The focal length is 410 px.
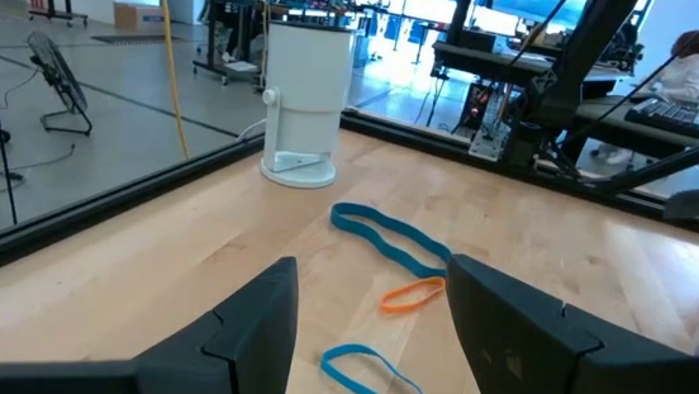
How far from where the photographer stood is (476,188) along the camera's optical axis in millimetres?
643

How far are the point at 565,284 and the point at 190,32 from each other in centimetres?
513.4

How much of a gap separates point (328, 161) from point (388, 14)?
3.629m

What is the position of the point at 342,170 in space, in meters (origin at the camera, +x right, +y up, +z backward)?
(-0.011, 0.039, -0.608)

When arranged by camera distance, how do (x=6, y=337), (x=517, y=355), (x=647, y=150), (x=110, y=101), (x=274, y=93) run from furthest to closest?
(x=110, y=101) → (x=647, y=150) → (x=274, y=93) → (x=6, y=337) → (x=517, y=355)

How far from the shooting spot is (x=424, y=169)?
2.223ft

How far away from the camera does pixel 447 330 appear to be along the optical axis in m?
0.343

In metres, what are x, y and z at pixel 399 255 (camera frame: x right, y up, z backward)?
(0.050, -0.059, -0.416)

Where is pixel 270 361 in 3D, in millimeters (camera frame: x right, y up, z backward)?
(-15, -31, -76)

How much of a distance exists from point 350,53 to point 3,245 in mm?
383

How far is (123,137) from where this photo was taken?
2.559 meters

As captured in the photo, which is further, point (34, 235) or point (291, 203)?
point (291, 203)

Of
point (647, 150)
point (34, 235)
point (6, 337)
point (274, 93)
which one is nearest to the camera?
point (6, 337)

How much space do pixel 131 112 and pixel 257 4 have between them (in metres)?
1.640

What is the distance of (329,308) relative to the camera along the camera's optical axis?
0.340 m

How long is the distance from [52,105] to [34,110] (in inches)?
5.77

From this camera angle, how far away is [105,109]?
9.644 feet

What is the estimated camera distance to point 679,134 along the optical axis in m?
0.990

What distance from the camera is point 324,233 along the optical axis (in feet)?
1.454

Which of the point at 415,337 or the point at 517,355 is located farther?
the point at 415,337

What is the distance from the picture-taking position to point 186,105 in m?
3.251

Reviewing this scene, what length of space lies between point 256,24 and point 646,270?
4346 millimetres

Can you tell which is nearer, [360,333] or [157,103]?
[360,333]
